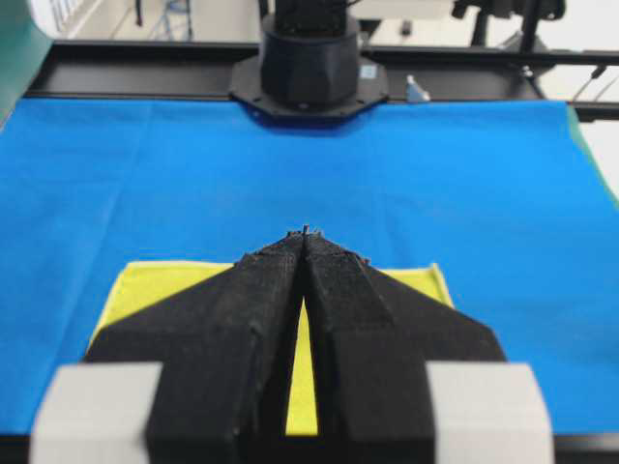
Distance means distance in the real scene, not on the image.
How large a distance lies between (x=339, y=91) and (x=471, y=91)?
185 mm

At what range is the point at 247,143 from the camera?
26.47 inches

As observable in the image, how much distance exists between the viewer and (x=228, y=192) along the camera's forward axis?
609mm

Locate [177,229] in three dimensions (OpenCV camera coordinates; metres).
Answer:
(-0.111, 0.001, 0.567)

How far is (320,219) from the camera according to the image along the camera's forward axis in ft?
1.896

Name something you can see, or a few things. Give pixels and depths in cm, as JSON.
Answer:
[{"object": "towel", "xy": [146, 285], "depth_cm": 49.0}]

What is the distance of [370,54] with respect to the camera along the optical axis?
83.4 cm

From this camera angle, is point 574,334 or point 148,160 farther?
point 148,160

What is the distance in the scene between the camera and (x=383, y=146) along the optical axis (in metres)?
0.671

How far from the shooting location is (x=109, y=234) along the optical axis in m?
0.562

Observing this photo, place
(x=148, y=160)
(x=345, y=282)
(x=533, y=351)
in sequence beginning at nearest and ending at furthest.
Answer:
(x=345, y=282)
(x=533, y=351)
(x=148, y=160)

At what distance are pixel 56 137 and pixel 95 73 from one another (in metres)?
0.154

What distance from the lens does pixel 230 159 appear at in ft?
2.134

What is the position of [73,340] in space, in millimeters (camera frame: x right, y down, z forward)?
(-169, 85, 461)

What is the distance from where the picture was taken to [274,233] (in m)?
0.563

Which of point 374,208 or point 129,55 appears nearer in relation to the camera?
point 374,208

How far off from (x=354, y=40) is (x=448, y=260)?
0.936 feet

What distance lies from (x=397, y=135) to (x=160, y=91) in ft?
0.987
